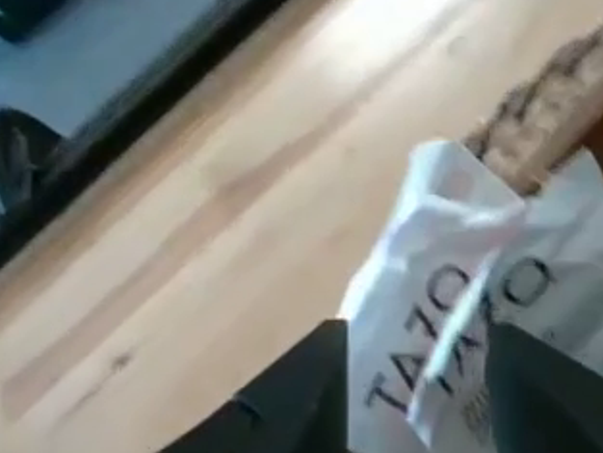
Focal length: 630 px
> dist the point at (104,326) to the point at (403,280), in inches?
approximately 8.1 inches
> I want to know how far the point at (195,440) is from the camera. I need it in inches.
approximately 2.6 inches
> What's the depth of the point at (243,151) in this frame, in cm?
approximately 31.0 centimeters
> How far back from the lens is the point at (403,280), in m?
approximately 0.135 meters
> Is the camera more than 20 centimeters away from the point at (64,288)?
yes
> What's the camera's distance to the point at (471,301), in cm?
approximately 12.5 centimeters
